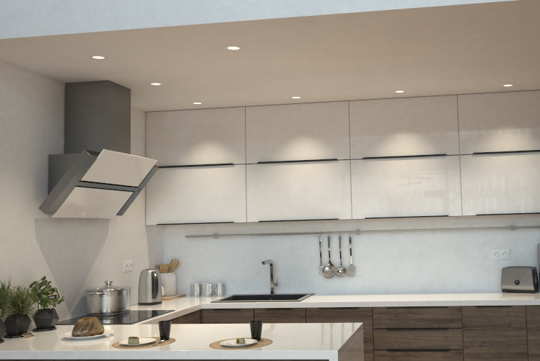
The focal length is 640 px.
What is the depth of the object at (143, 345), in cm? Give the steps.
Edges: (112, 347), (175, 339)
Physical size ≈ 31.7 cm
Size in the image = √((175 - 112)² + (347 - 339)²) = 64 px
Distance = focal length · physical size / size in the image = 640 · 31.7 / 64 = 317.0 cm
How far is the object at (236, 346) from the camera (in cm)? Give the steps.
Edges: (209, 346), (272, 341)
Physical size ≈ 30.8 cm
Size in the image = √((272 - 209)² + (346 - 341)²) = 63 px
Distance = focal length · physical size / size in the image = 640 · 30.8 / 63 = 312.9 cm
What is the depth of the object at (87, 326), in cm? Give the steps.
Edges: (71, 333), (104, 329)
Physical size ≈ 17.9 cm
Size in the image = √((104 - 71)² + (333 - 329)²) = 33 px
Distance = focal length · physical size / size in the image = 640 · 17.9 / 33 = 347.2 cm
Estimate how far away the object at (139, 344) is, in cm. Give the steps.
Edges: (119, 344), (157, 339)
Physical size ≈ 19.3 cm
Size in the image = √((157 - 119)² + (344 - 339)²) = 38 px
Distance = focal length · physical size / size in the image = 640 · 19.3 / 38 = 325.1 cm
